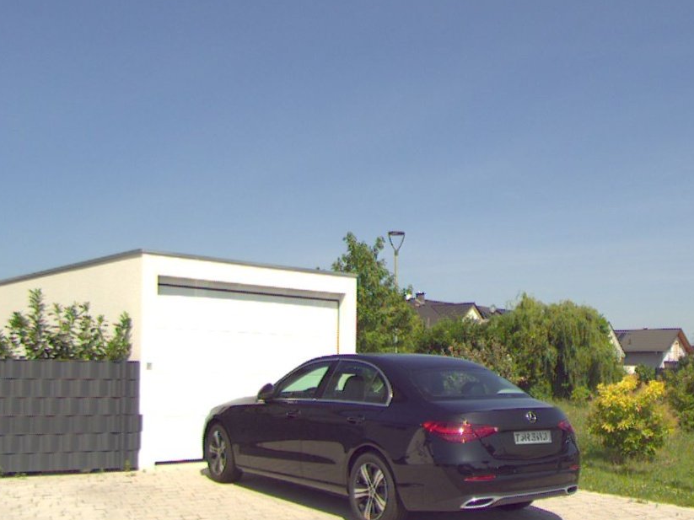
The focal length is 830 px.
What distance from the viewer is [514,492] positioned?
21.5ft

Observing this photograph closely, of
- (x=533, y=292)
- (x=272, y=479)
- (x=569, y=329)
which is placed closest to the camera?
(x=272, y=479)

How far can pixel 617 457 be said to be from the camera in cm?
1101

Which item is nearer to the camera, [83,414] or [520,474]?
[520,474]

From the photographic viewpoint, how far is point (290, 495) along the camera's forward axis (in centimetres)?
809

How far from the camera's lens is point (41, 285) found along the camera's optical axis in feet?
40.9

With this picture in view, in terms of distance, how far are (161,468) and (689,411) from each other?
12.7 m

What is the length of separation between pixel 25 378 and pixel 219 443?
7.71ft

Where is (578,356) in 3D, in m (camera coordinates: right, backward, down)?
(14.14, -49.14, 5.62)

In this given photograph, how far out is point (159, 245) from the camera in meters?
10.5

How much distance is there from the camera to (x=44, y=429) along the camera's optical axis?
31.9 ft

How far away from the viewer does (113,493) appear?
26.9ft

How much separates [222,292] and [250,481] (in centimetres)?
297

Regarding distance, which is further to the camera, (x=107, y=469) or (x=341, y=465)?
(x=107, y=469)

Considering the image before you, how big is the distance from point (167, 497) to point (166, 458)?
7.71 feet

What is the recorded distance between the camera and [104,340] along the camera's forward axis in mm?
10331

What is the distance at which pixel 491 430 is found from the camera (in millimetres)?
6550

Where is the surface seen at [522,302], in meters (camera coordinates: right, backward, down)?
(11.38, -52.72, 2.59)

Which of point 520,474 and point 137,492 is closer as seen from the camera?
point 520,474

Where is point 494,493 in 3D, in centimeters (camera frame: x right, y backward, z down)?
(118, -643, 179)

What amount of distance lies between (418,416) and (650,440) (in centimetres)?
597

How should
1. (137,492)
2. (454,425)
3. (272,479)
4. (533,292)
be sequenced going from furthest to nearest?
(533,292) > (272,479) > (137,492) > (454,425)

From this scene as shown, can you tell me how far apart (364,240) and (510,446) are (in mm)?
12836
